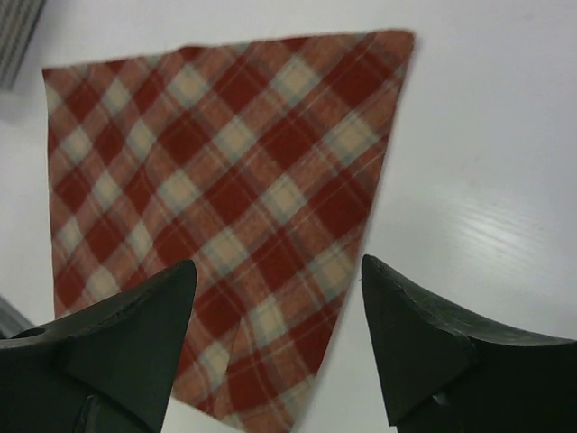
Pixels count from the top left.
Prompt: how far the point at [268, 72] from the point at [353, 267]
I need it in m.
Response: 0.230 meters

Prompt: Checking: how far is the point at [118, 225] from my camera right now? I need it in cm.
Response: 47.3 centimeters

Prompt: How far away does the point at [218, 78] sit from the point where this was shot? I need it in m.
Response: 0.416 meters

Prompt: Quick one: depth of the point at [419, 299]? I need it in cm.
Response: 9.6 centimeters

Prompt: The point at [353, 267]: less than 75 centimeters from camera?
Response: Yes

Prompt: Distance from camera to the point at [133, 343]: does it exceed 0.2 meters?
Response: No

